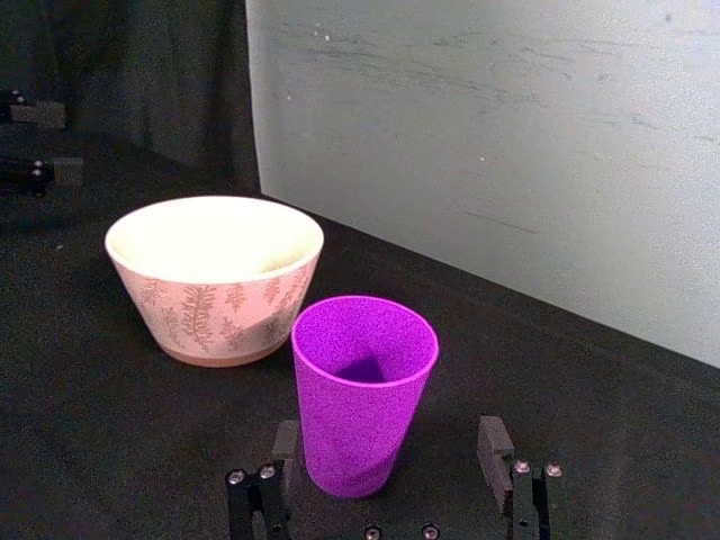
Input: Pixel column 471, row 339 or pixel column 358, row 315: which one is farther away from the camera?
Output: Pixel column 471, row 339.
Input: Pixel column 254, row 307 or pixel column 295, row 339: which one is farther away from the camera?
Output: Pixel column 254, row 307.
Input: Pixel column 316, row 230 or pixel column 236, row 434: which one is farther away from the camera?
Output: Pixel column 316, row 230.
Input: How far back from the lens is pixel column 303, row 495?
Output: 21.9cm.
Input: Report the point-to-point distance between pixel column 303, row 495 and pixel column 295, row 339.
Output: 8.6cm.
